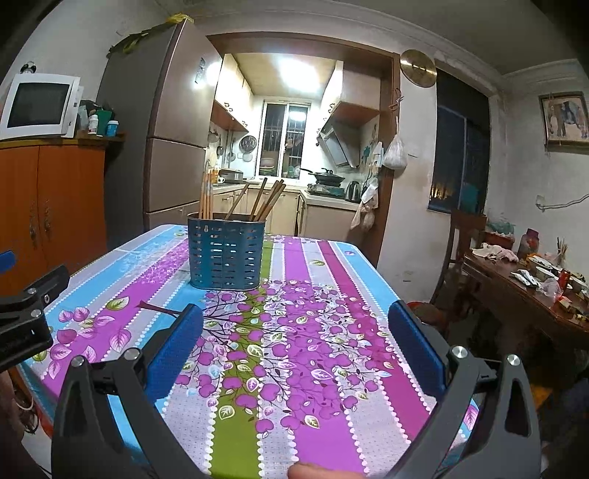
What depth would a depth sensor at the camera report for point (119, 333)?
About 0.24 m from the camera.
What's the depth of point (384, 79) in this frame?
Point (384, 79) sits about 1.42 m away.
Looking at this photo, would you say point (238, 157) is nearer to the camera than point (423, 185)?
No
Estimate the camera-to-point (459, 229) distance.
Looks like 1.59 m.
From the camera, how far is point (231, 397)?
Its depth is about 0.20 m.
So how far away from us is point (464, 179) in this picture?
It's 1.60 m away.
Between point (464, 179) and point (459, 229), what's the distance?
About 0.49 m, straight-line.
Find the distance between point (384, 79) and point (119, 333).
Just about 2.17 m.
